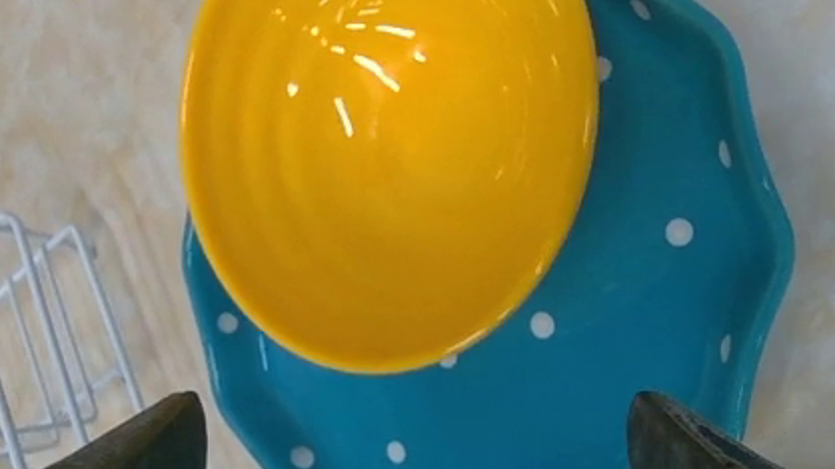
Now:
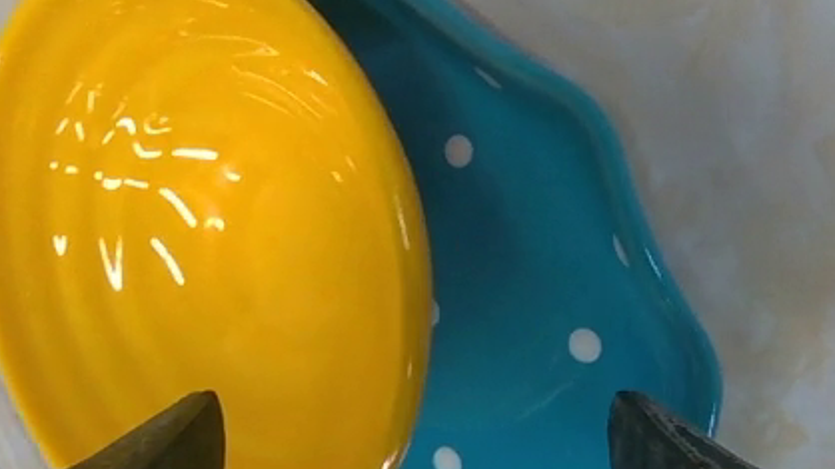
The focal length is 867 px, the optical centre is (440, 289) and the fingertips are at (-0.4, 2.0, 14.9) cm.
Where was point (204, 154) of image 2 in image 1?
[403, 32]
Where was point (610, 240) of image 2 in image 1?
[717, 148]
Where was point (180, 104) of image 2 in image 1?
out of view
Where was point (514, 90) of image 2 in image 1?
[662, 22]
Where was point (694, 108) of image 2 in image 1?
[795, 58]
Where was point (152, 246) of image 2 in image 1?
[334, 102]
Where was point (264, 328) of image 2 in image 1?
[413, 181]
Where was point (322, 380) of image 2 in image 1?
[456, 234]
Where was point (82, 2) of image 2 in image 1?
out of view
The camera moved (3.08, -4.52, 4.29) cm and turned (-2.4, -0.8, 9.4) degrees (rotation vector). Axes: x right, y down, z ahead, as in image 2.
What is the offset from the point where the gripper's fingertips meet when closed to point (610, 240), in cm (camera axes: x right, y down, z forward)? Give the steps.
Same point in image 1: (717, 148)
Lens distortion: small
With the camera's turn undone = (717, 148) rotated by (2.4, 0.8, -9.4) degrees = (703, 65)
Shift in y = 65 − 240 = -175 px
Pixels from centre = 65 − 289 = -224 px
Depth = (focal length × move down − pixels from centre × move ahead) / shift = (867 × (-4.52) − (-224) × 4.29) / (-175) = (-3918.84 − (-960.96)) / (-175) = -2957.88 / (-175) = 16.9 cm
Right of the camera = (x − centre x) × depth / focal length = (610 − 440) × 16.9 / 867 = 3.3 cm
Down from the camera = (y − centre y) × depth / focal length = (240 − 289) × 16.9 / 867 = -1.0 cm
From the fingertips = (right, down, depth) − fingertips = (3.3, -1.0, 16.9) − (-0.4, 2.0, 14.9) = (3.7, -3.0, 2.0) cm
Between the fingers? no
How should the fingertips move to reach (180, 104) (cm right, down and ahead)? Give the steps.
Same point in image 1: out of view, so can't triangulate
Depth ≈ 18.9 cm
Right of the camera = (x − centre x) × depth / focal length = (180 − 440) × 18.9 / 867 = -5.7 cm
Down from the camera = (y − centre y) × depth / focal length = (104 − 289) × 18.9 / 867 = -4.0 cm
From the fingertips = (right, down, depth) − fingertips = (-5.7, -4.0, 18.9) − (-0.4, 2.0, 14.9) = (-5.3, -6.0, 4.0) cm
Between the fingers? no
